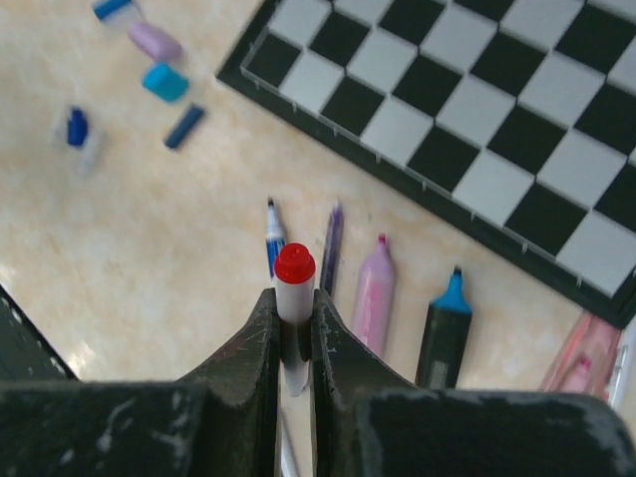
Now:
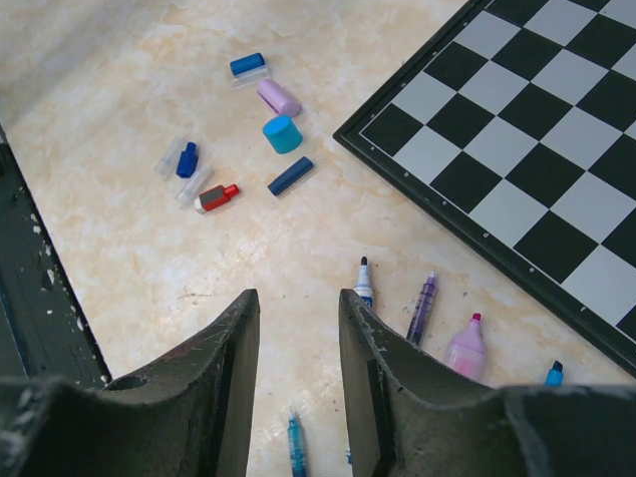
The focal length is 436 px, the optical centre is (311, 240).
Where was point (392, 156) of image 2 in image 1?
[279, 88]
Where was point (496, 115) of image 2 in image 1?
[374, 25]
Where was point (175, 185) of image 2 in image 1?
[71, 157]
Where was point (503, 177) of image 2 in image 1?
[388, 93]
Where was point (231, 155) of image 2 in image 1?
[120, 114]
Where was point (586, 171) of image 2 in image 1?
[467, 73]
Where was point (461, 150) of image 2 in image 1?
[345, 70]
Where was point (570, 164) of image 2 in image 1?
[451, 68]
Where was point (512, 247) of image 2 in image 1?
[405, 164]
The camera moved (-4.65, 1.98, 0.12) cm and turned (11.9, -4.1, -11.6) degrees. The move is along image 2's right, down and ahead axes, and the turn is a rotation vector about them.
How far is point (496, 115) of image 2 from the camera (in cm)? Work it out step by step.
Same point in image 1: (374, 25)
Lens distortion: small
With the camera's turn undone = (374, 25) rotated by (-11.9, 4.1, 11.6) degrees = (431, 144)
Shift in x = 431 - 496 = -65 px
Pixels from centre = 431 - 311 = 120 px
Depth = (focal length × move right - pixels from centre × move ahead) / shift = (436 × (-4.65) - 120 × 0.12) / (-65) = (-2027.4 - 14.4) / (-65) = -2041.8 / (-65) = 31.4 cm
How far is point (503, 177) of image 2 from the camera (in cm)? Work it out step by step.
Same point in image 1: (388, 93)
Lens distortion: small
With the camera's turn undone = (388, 93) rotated by (-11.9, 4.1, 11.6) degrees = (435, 207)
Shift in x = 435 - 503 = -68 px
Pixels from centre = 435 - 311 = 124 px
Depth = (focal length × move right - pixels from centre × move ahead) / shift = (436 × (-4.65) - 124 × 0.12) / (-68) = (-2027.4 - 14.88) / (-68) = -2042.28 / (-68) = 30.0 cm
